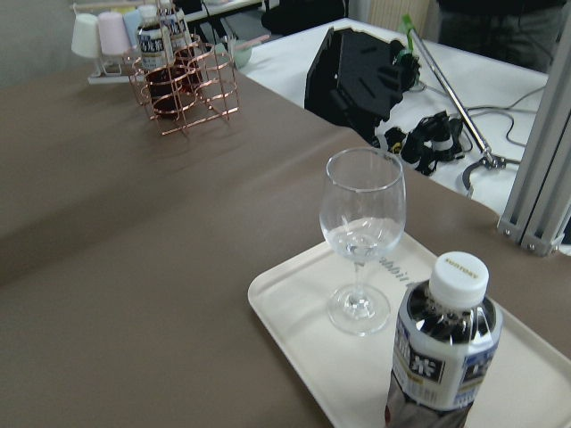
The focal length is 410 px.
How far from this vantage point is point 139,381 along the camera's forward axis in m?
0.430

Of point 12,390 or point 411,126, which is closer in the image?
point 12,390

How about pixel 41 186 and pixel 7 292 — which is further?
pixel 41 186

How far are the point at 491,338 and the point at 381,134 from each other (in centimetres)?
73.7

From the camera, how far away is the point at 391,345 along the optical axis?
0.437 m

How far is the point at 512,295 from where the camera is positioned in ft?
1.557

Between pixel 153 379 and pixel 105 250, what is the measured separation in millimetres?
240

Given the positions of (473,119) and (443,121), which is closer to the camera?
(443,121)

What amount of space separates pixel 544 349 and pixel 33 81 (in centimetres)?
139.6

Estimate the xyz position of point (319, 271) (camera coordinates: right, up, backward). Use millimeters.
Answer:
(43, -75, -528)

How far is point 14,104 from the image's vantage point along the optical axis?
1.084 metres

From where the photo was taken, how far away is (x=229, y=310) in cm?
49.4

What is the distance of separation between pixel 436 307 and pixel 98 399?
34.7 cm

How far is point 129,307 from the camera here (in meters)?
0.510

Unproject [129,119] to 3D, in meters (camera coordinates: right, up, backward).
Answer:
(-0.362, 0.217, -0.953)

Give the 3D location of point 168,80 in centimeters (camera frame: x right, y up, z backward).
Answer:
(-25.6, 28.6, -89.3)

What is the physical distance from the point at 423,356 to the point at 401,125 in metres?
0.836

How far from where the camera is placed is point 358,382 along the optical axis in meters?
0.408

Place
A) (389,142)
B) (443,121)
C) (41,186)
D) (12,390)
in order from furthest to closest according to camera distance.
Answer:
(389,142) → (443,121) → (41,186) → (12,390)

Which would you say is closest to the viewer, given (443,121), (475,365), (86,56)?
(475,365)

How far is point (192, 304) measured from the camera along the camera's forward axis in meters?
0.506

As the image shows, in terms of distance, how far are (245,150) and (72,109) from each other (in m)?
0.531

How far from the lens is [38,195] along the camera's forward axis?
28.61 inches
